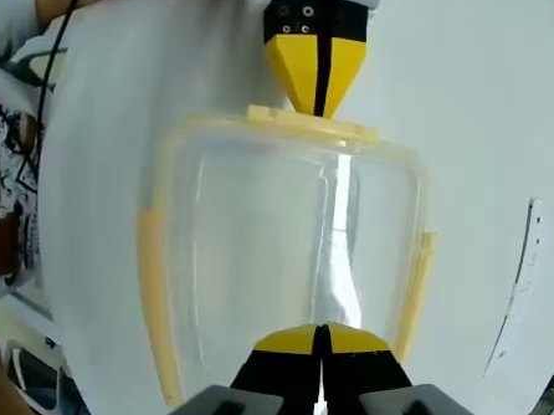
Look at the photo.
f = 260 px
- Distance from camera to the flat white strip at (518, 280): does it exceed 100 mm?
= Yes
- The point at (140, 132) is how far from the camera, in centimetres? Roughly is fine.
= 17
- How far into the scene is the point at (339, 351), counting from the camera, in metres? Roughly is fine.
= 0.08
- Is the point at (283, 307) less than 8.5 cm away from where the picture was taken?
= No
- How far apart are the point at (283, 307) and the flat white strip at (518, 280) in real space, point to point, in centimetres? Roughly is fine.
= 34
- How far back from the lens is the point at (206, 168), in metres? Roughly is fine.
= 0.18
